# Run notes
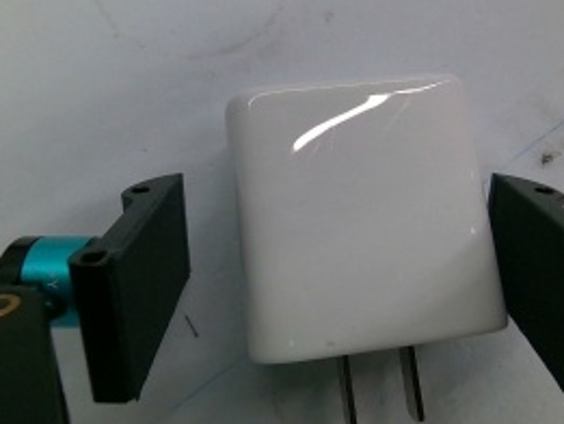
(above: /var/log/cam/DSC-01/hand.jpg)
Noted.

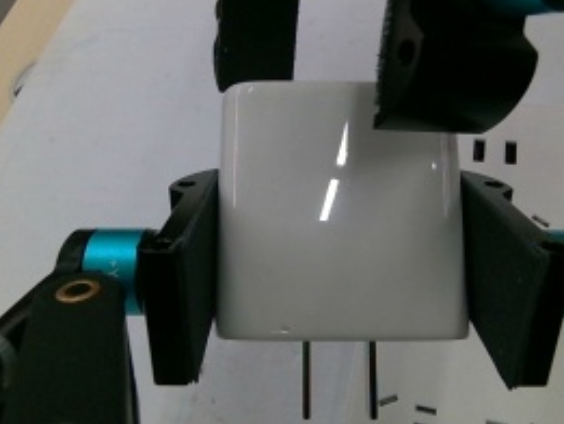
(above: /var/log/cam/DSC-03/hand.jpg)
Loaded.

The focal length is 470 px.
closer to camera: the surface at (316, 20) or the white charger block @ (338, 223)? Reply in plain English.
The nearer one is the white charger block @ (338, 223).
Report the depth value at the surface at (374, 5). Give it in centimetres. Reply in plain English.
Roughly 31.5 centimetres.
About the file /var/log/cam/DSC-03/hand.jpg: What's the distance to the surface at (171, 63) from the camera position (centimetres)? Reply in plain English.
33.3 centimetres or so.
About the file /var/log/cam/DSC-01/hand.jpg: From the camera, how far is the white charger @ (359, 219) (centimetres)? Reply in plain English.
The camera is 8.3 centimetres from the white charger @ (359, 219).
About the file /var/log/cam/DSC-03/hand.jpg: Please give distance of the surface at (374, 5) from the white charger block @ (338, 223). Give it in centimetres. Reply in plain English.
About 27.1 centimetres.
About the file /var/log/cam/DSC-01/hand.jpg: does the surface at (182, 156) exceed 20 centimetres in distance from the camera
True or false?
false
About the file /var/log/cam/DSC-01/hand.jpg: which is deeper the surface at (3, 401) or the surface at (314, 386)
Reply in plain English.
I'd go with the surface at (314, 386).
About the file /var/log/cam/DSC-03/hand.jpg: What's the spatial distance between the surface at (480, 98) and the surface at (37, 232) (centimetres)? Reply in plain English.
28.3 centimetres or so.
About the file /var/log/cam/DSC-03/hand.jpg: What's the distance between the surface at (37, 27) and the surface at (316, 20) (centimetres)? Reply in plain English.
Estimated: 25.6 centimetres.
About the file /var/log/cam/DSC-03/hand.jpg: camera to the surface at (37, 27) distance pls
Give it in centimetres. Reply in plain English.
41.1 centimetres from the camera.
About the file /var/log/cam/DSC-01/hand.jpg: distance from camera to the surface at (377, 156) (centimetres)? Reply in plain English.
Somewhere near 8.5 centimetres.
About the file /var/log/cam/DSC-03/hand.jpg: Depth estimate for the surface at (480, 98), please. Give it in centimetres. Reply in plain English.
Its depth is about 8.5 centimetres.
